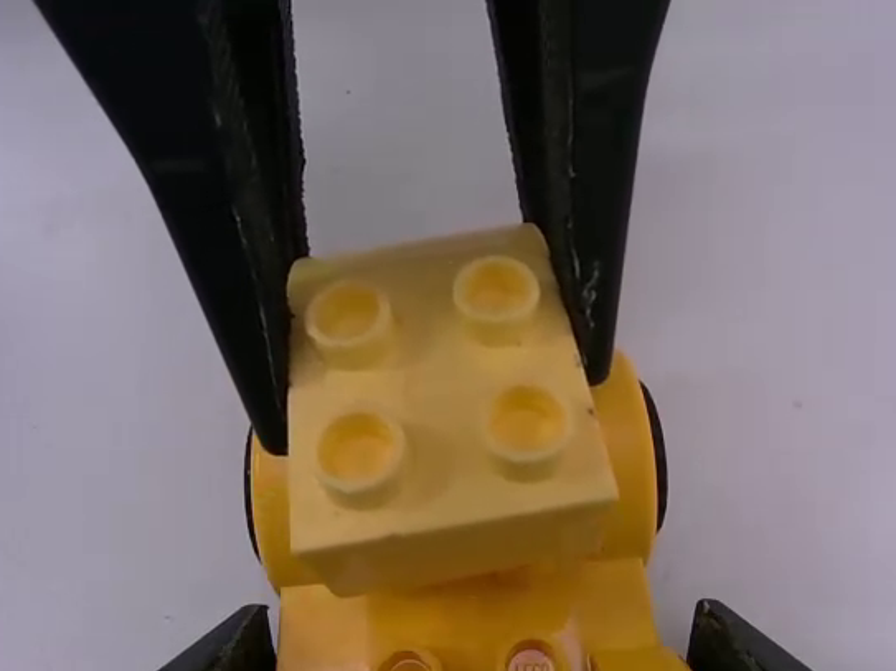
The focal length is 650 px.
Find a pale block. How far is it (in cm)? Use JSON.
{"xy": [446, 398], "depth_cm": 7.4}
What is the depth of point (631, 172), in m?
0.069
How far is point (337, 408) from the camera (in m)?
0.072
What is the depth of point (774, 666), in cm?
7.1
